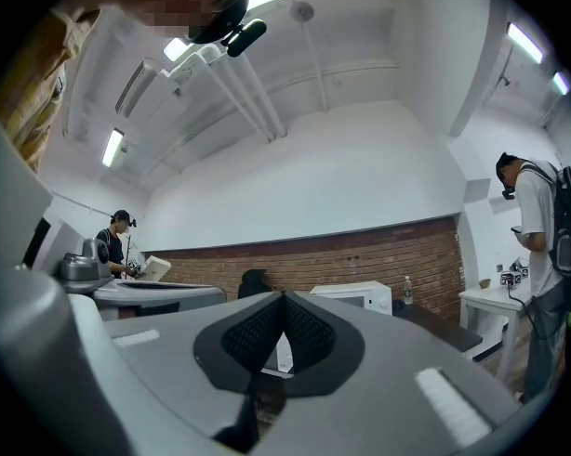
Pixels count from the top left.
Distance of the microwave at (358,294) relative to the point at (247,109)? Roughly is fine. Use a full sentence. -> The direct distance between the point at (247,109) and the microwave at (358,294) works out to 7 ft.
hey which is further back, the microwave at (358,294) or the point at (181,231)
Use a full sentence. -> In this photo, of the microwave at (358,294) and the point at (181,231), the more distant one is the point at (181,231).
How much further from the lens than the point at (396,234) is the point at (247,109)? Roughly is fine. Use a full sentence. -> In this image, the point at (247,109) is behind the point at (396,234) by roughly 1 ft.
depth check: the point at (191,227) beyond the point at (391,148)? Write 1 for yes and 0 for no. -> 1
